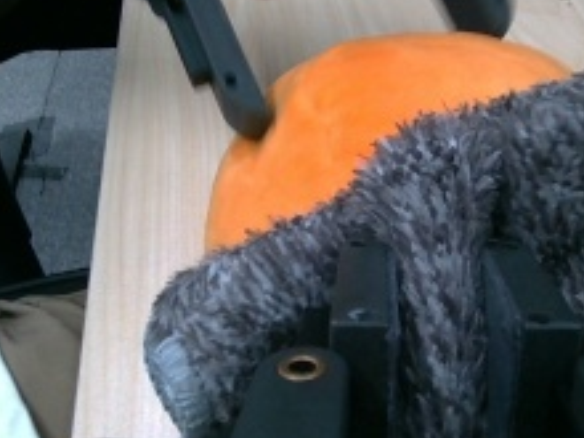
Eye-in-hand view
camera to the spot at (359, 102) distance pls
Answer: ~13cm
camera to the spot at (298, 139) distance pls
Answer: ~14cm
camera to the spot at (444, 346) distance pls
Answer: ~8cm
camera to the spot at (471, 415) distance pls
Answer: ~8cm
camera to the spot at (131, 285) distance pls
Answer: ~24cm
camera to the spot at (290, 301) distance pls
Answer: ~8cm
